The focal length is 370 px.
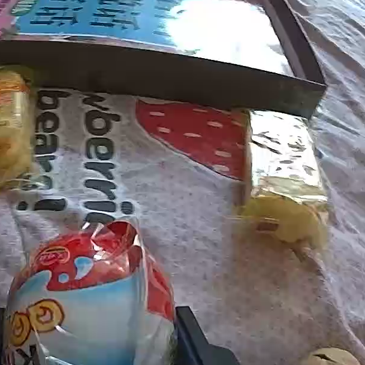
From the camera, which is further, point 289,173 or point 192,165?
point 192,165

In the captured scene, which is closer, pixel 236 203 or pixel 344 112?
pixel 236 203

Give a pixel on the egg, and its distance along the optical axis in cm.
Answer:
(90, 342), 7.5 cm

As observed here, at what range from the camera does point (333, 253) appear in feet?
0.56

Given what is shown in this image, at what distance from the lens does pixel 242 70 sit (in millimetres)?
220

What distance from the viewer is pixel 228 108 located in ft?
0.78

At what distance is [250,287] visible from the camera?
0.487ft

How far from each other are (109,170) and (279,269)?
96 mm

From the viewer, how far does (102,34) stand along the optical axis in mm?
267

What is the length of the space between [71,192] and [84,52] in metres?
0.10

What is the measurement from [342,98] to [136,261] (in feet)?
0.85

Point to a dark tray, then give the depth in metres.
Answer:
(114, 72), 0.220 metres

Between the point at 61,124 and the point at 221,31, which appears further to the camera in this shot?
the point at 221,31

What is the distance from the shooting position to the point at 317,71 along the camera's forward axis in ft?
0.81

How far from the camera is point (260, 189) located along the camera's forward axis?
0.16 meters

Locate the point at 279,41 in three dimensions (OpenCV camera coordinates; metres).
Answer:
(0.093, -0.127, 0.311)

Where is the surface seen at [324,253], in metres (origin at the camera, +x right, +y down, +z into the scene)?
(0.071, 0.032, 0.170)

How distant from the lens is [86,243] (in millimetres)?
93

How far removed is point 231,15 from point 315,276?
0.26m
